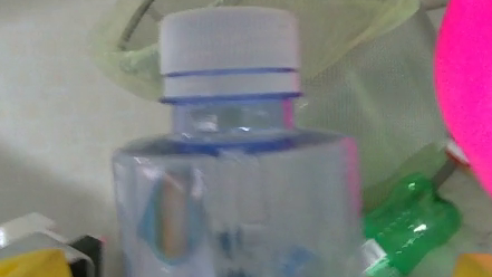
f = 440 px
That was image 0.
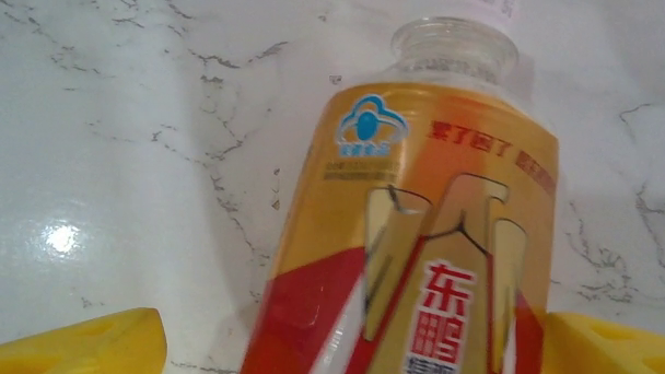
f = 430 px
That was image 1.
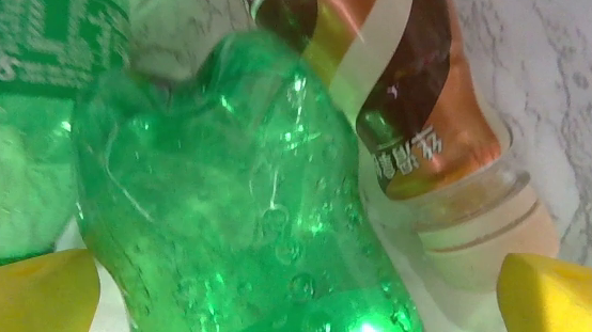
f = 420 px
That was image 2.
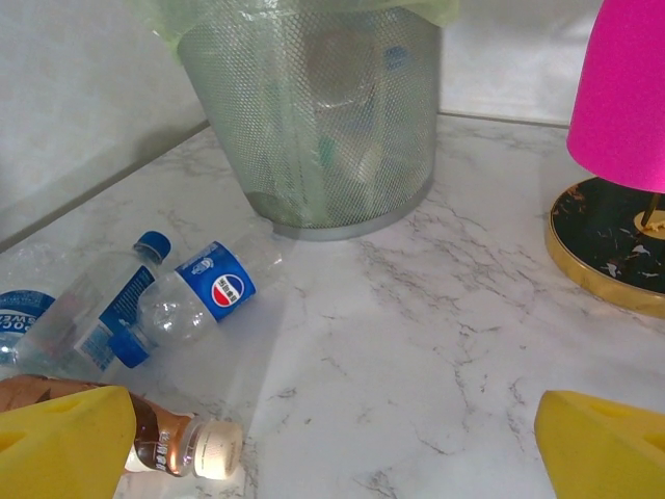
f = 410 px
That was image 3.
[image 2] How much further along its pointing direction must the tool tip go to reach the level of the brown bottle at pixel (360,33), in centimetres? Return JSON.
{"answer_cm": 2.3}

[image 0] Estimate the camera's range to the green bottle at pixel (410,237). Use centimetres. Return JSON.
{"answer_cm": 35.9}

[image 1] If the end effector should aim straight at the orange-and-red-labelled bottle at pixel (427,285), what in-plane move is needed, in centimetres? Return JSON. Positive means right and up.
{"right_cm": 1.3, "up_cm": 2.3}

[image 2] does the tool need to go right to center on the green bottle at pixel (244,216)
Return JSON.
{"answer": false}

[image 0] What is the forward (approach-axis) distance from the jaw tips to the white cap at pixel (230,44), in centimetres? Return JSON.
{"answer_cm": 2.5}

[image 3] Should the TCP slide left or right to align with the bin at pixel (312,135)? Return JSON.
{"answer": "left"}

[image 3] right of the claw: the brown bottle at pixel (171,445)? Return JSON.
{"answer": false}

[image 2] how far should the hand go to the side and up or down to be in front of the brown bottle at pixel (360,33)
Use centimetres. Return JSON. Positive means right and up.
{"right_cm": 1.4, "up_cm": 4.8}

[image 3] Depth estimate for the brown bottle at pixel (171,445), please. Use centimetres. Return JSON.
{"answer_cm": 23.7}

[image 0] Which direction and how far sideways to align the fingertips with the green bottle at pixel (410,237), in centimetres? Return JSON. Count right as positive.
{"right_cm": 12.1}

